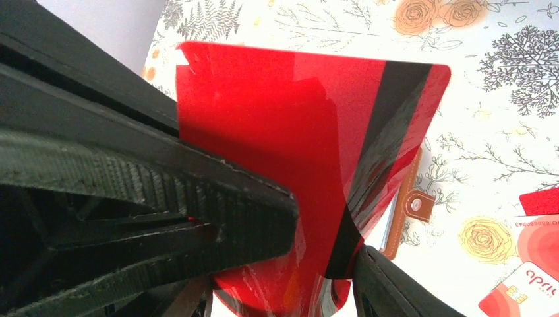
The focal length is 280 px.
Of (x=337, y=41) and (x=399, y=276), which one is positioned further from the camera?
(x=337, y=41)

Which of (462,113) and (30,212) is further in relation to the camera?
(462,113)

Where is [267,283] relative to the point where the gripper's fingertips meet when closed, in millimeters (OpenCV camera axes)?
(-6, 1, -14)

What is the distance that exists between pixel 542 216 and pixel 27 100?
0.297m

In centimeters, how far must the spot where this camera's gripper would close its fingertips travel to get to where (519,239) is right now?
22.5

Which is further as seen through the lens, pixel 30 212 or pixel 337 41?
pixel 337 41

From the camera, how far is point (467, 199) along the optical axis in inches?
9.52

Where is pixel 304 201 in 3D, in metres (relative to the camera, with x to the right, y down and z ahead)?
(0.005, 0.009, 0.066)

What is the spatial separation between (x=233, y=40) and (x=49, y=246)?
408 millimetres

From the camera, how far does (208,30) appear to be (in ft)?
1.501

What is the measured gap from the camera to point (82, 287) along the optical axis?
57 mm

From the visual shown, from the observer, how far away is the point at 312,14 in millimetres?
350

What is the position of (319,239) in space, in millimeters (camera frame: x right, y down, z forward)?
(10, 20, 74)

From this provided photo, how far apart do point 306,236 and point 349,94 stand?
38 millimetres

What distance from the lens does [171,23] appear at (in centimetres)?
51.8

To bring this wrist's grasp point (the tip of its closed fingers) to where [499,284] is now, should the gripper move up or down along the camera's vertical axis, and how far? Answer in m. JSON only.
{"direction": "down", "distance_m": 0.065}

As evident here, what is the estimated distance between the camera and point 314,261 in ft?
0.255

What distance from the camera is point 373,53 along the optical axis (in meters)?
0.302

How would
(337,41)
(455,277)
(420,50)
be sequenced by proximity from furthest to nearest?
(337,41), (420,50), (455,277)

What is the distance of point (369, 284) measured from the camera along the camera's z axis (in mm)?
77

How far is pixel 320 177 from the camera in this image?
64mm

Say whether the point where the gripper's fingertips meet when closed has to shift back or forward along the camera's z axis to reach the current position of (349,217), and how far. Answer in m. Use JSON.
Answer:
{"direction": "back", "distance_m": 0.024}

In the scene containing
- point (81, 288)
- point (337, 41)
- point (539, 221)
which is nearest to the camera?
point (81, 288)

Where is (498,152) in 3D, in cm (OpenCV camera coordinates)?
(18.1, -0.7, 23.3)

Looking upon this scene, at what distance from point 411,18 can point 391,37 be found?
2.5 cm

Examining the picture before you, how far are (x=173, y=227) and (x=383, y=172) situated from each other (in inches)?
1.99
